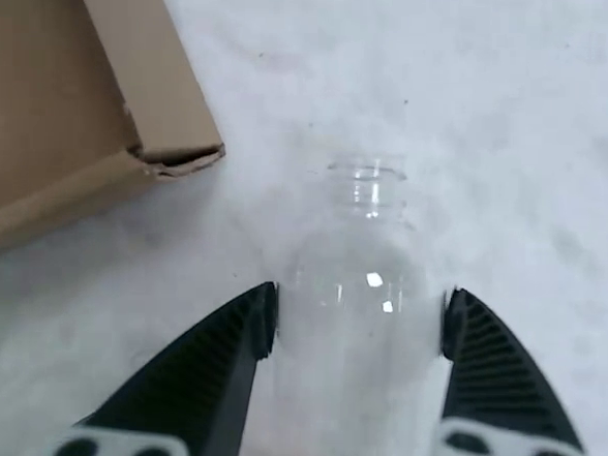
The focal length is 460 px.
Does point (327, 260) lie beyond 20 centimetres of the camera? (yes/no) no
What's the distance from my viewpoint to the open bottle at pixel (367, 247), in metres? Estimated at 0.123 metres.
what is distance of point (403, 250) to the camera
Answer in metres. Roughly 0.123 metres.
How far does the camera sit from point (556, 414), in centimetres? Depth: 8.2 centimetres.
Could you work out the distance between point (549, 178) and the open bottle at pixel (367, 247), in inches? Close to 1.9 inches.
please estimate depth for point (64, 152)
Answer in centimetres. The camera is 13.3 centimetres from point (64, 152).
